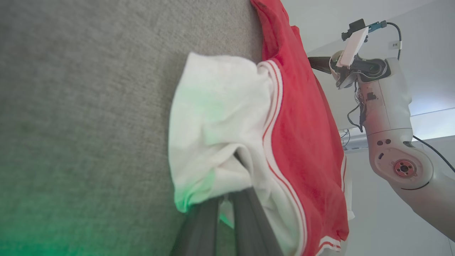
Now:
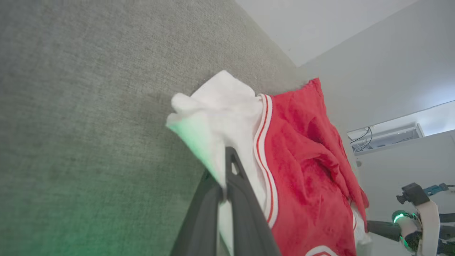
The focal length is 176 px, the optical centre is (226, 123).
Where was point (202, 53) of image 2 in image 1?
out of view
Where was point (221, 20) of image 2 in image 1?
out of view
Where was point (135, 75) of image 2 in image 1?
out of view
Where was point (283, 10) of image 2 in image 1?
out of view
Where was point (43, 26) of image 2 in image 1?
out of view
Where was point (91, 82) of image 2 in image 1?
out of view
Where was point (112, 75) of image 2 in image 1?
out of view
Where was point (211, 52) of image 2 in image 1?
out of view
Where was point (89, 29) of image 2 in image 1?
out of view
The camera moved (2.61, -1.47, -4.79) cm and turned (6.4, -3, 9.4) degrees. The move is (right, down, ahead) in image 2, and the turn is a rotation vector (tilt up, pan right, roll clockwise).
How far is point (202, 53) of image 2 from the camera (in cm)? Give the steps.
Match in image 1: out of view, so can't triangulate
Depth by eye ≈ 16.8 cm
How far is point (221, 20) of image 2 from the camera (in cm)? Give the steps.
Match in image 1: out of view, so can't triangulate
Depth by eye ≈ 21.3 cm
